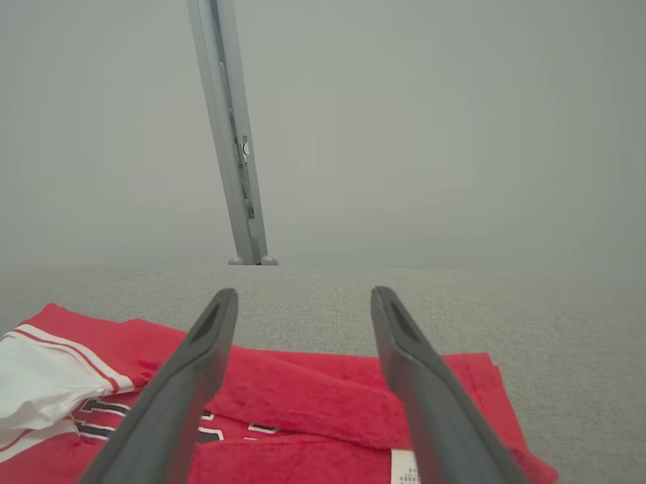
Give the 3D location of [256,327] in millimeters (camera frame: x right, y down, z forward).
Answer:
(-64, 80, 306)

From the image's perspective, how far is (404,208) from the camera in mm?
672

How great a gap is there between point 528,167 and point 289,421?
0.610 m

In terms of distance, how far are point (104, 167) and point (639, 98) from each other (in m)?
0.981

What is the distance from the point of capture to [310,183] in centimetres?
68.0

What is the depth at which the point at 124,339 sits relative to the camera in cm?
25.9

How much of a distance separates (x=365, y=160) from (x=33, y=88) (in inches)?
27.00

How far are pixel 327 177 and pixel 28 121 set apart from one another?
25.65 inches

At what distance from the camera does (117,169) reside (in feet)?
2.297

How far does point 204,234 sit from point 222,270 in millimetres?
340

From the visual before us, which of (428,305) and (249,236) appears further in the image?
(249,236)

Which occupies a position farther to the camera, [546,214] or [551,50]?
[546,214]

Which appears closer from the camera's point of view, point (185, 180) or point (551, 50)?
point (551, 50)

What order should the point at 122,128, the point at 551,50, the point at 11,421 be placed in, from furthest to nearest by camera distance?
the point at 122,128 → the point at 551,50 → the point at 11,421

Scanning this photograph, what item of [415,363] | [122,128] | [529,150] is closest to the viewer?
[415,363]

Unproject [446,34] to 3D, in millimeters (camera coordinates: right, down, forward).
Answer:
(190, -322, 550)

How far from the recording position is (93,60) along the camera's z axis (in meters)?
0.615

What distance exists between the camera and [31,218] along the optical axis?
0.779 m

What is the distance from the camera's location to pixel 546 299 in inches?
13.65

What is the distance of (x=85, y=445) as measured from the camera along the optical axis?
0.179 metres

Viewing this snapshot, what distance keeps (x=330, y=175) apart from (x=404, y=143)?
14.5 centimetres

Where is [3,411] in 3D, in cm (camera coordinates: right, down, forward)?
(-18.8, 9.9, 17.0)

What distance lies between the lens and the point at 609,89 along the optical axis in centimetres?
54.6
